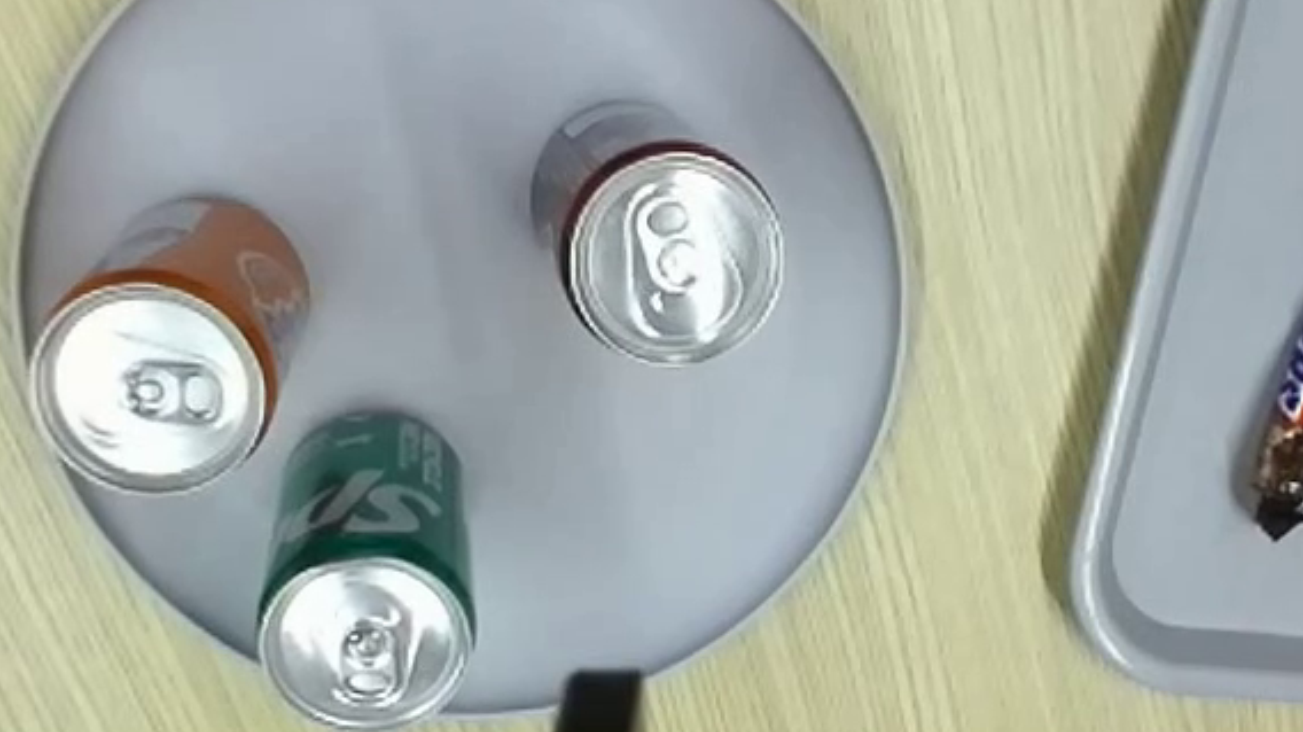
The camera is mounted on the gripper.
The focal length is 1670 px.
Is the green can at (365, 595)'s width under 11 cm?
Yes
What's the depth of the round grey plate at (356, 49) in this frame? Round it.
48 cm
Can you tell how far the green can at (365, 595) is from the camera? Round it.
43 cm
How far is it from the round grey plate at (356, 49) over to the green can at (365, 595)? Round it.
16 cm
